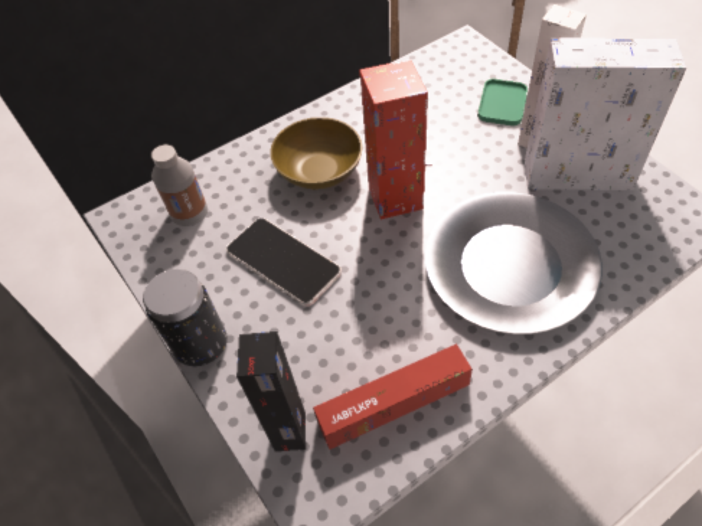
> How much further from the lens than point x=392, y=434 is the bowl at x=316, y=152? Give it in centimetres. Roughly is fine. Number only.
27
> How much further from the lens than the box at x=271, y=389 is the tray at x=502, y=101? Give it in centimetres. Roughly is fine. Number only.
45
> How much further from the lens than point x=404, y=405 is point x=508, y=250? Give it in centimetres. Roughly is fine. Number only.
15
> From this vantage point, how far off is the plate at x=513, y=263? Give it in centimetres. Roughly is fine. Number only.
83
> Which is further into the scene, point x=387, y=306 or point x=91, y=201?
point x=91, y=201
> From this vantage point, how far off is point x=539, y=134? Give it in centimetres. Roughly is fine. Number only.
83
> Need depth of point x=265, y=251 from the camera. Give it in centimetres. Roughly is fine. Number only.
87
